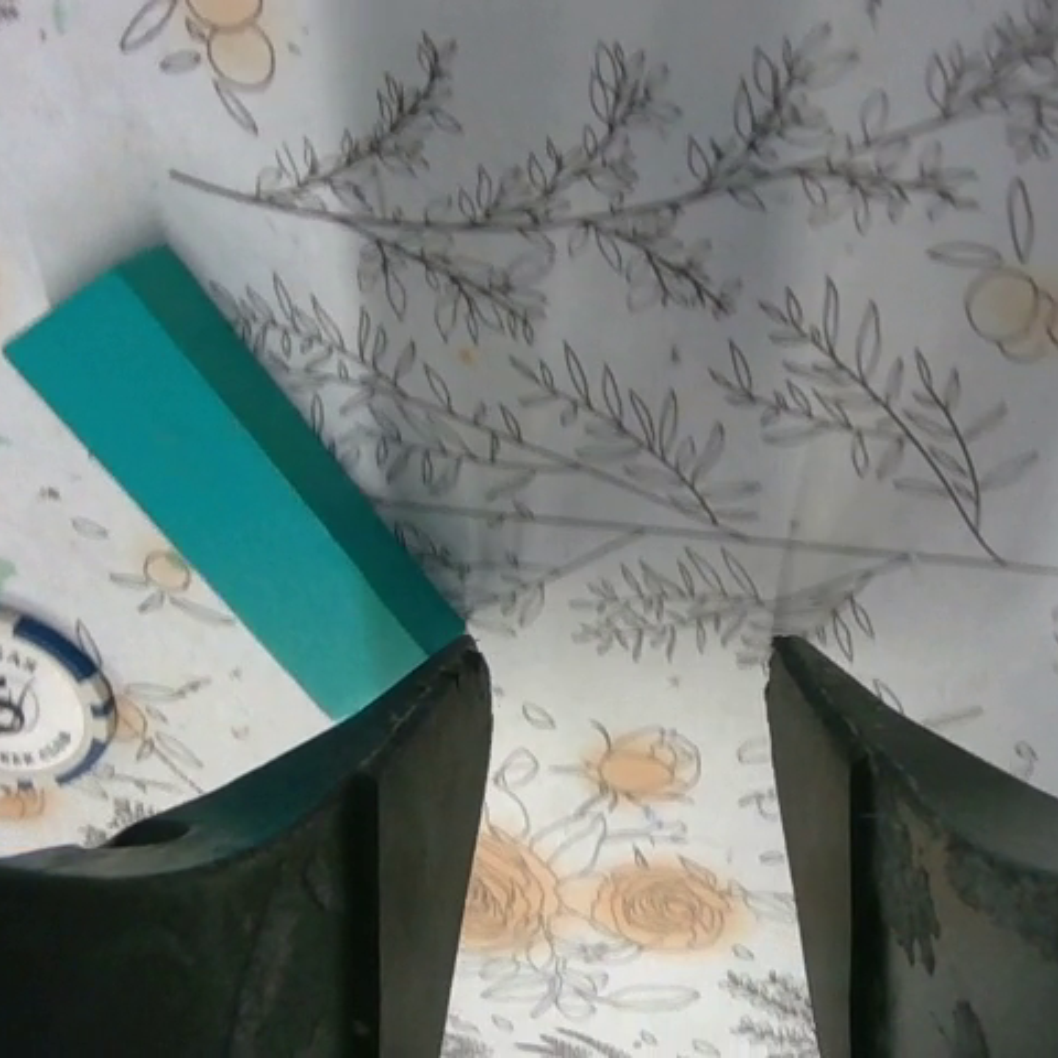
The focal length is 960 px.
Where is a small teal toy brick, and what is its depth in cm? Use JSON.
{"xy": [139, 369], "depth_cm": 13.1}
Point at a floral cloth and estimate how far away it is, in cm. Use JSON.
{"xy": [840, 320], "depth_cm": 12.6}
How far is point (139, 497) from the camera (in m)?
0.141
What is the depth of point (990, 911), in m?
0.057
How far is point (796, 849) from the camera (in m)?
0.125
